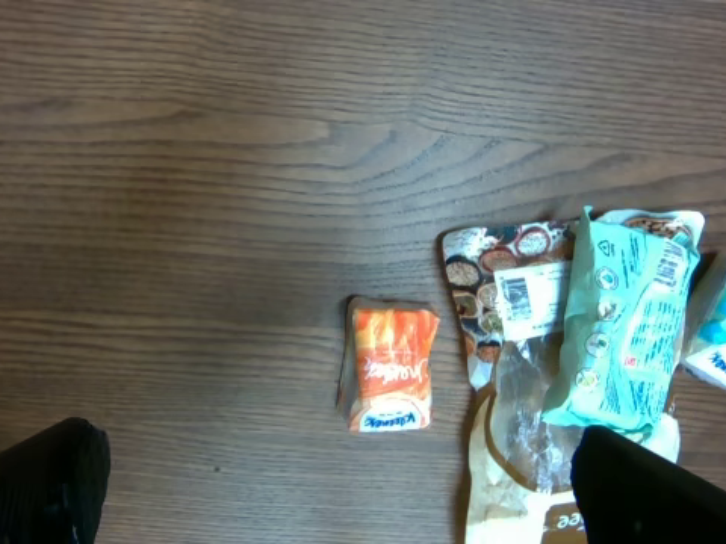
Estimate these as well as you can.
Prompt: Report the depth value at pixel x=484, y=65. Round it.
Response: 0.29 m, roughly.

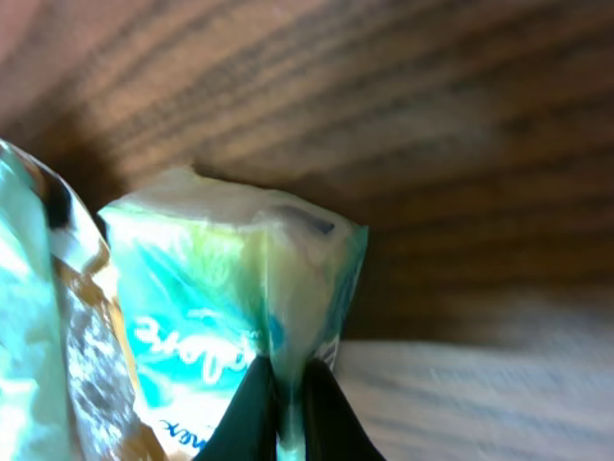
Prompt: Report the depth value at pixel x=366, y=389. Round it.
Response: 0.11 m, roughly.

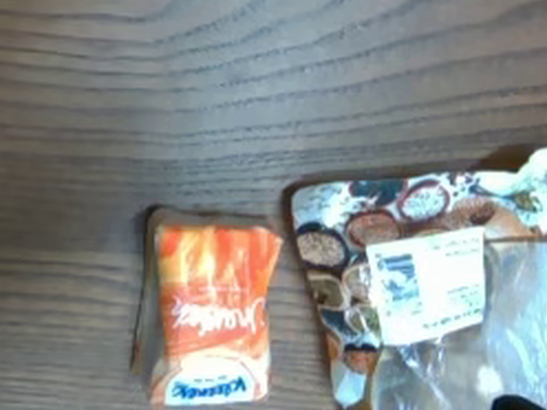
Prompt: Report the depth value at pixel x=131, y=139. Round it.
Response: 0.29 m, roughly.

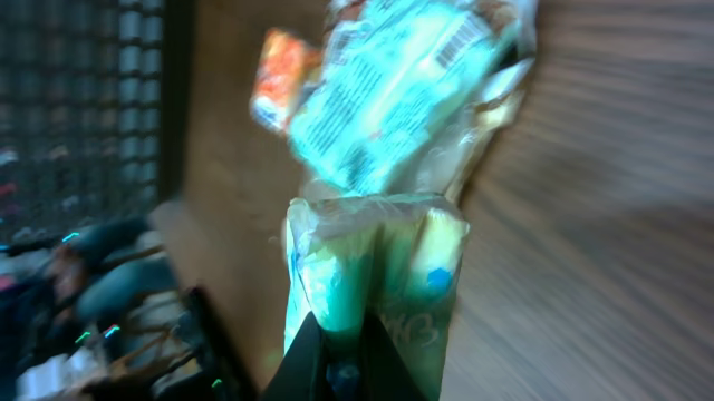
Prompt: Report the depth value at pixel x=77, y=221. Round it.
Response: 0.44 m, roughly.

